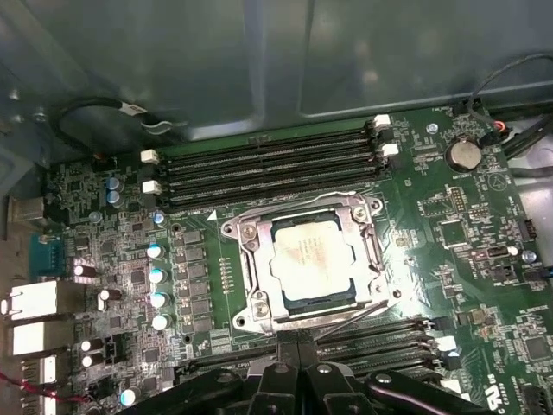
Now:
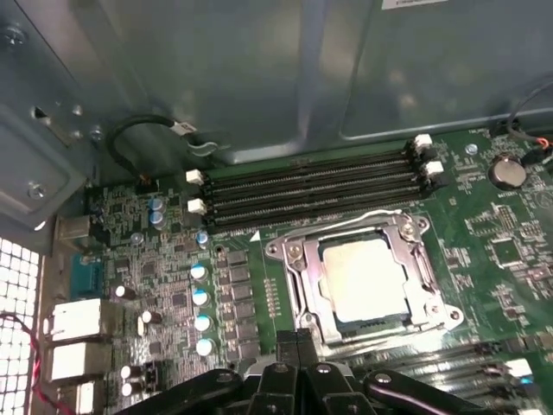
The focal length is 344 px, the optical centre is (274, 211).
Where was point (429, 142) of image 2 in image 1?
[387, 122]
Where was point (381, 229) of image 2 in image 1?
[334, 210]
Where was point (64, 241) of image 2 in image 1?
[20, 222]
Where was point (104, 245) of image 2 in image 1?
[62, 224]
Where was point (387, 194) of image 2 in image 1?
[344, 174]
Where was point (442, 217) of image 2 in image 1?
[396, 198]
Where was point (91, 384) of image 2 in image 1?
[53, 357]
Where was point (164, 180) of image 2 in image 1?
[122, 157]
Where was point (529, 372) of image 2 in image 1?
[454, 347]
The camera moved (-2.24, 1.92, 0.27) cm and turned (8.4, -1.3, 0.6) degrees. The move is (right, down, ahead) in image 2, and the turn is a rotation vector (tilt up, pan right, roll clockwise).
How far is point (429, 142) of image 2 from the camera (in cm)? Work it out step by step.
Match in image 1: (387, 122)
Lens distortion: small
With the camera's turn undone = (387, 122) rotated by (-8.4, 1.3, -0.6) degrees = (392, 173)
Disparity in x = 392 - 429 = -37 px
Pixels from centre = 392 - 274 = 118 px
Depth = (focal length * move right - pixels from centre * move ahead) / disparity = (344 * (-2.24) - 118 * 0.27) / (-37) = (-770.56 - 31.86) / (-37) = -802.42 / (-37) = 21.7 cm
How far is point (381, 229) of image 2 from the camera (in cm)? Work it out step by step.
Match in image 1: (334, 210)
Lens distortion: small
With the camera's turn undone = (334, 210) rotated by (-8.4, 1.3, -0.6) degrees = (343, 260)
Disparity in x = 343 - 381 = -38 px
Pixels from centre = 343 - 274 = 69 px
Depth = (focal length * move right - pixels from centre * move ahead) / disparity = (344 * (-2.24) - 69 * 0.27) / (-38) = (-770.56 - 18.63) / (-38) = -789.19 / (-38) = 20.8 cm
